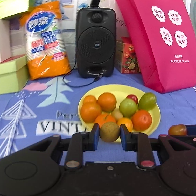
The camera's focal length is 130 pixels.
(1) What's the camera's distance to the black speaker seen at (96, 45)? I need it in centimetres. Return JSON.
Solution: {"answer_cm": 36.5}
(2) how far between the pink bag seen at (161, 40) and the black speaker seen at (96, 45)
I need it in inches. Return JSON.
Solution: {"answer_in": 8.3}
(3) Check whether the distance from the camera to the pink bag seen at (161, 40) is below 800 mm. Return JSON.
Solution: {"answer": true}
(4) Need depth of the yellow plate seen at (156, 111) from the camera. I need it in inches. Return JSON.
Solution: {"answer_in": 10.8}
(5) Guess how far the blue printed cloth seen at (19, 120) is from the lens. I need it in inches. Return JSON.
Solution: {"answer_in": 9.7}
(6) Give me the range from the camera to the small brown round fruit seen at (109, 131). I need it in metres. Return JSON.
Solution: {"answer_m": 0.135}
